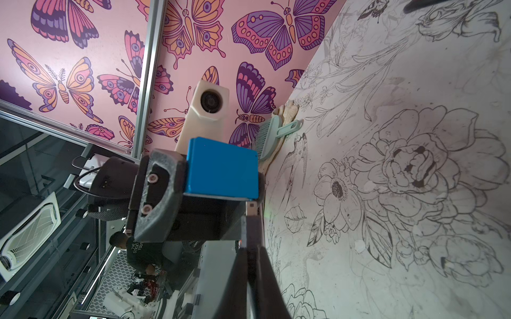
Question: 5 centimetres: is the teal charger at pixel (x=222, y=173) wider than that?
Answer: Nope.

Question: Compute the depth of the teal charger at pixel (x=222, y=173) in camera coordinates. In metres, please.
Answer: 0.094 metres.

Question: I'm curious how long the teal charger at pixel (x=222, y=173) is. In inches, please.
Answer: 1.5 inches.

